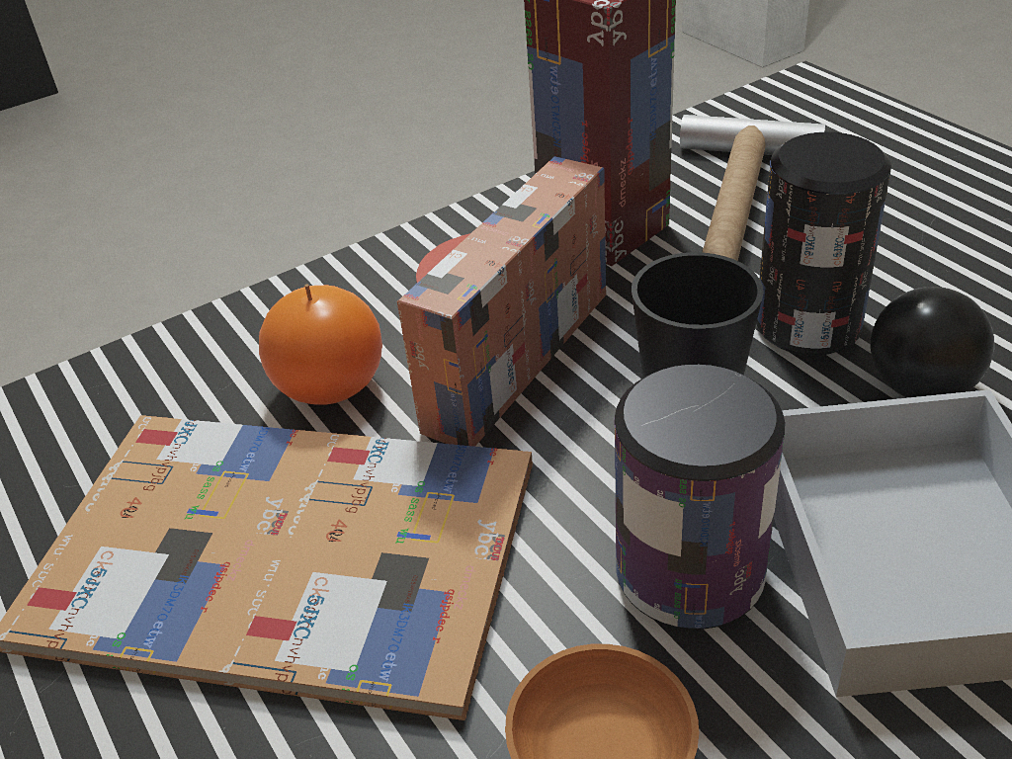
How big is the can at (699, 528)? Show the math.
Physical span ≈ 12.6 cm
Edge pixels: (699, 365), (699, 629)
Span in pixels = 629 − 365 = 264 px
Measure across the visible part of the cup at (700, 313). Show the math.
Physical span ≈ 6.2 cm
Edge pixels: (634, 316), (758, 312)
Span in pixels = √((758 − 634)² + (316 − 312)²) = 124 px
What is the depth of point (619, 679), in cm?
48.3
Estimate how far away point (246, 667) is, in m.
0.50
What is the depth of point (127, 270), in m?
2.30
